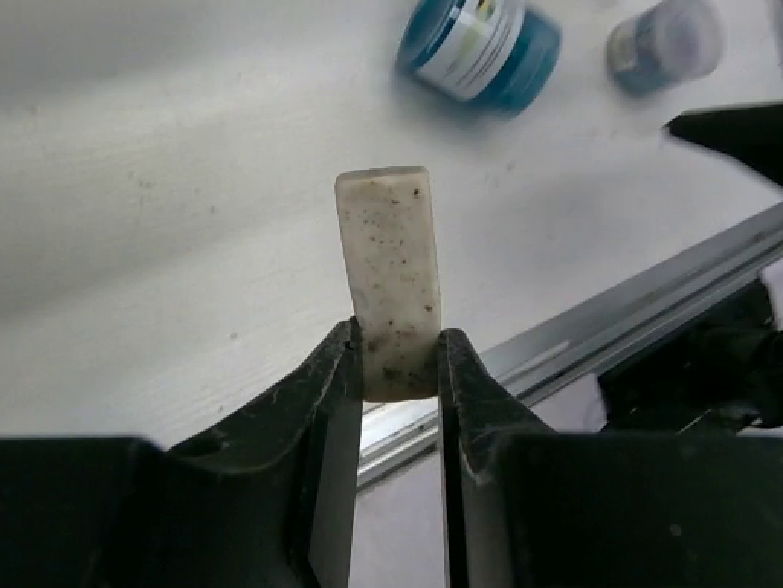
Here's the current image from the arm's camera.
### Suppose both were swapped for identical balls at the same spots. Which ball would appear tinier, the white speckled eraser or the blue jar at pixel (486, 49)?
The blue jar.

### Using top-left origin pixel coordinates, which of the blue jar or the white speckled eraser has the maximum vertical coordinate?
The white speckled eraser.

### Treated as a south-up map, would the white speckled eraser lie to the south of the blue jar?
No.

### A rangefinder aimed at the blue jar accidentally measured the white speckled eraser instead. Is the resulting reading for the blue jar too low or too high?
Too low.

